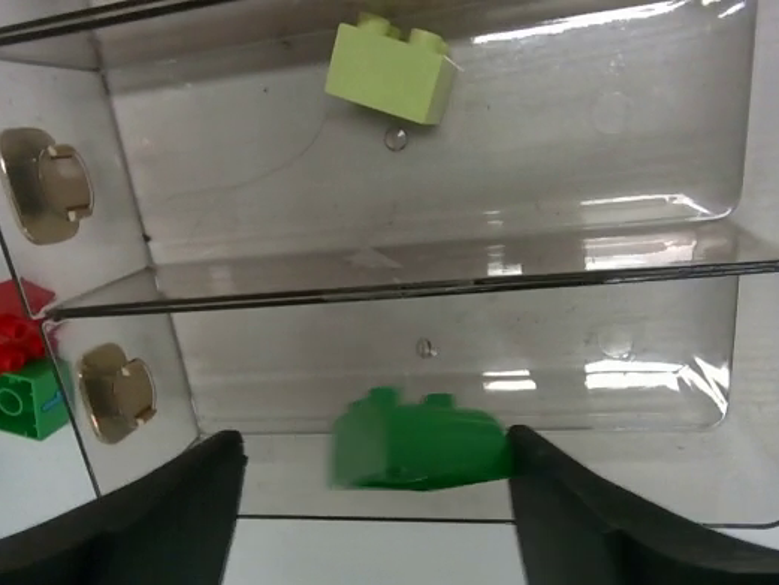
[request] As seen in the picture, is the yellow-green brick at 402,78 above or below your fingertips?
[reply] Above.
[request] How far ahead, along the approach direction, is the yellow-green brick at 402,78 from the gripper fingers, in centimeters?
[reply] 8.8
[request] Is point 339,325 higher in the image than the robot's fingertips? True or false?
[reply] True.
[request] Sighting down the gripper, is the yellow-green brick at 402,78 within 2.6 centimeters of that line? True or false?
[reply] False.
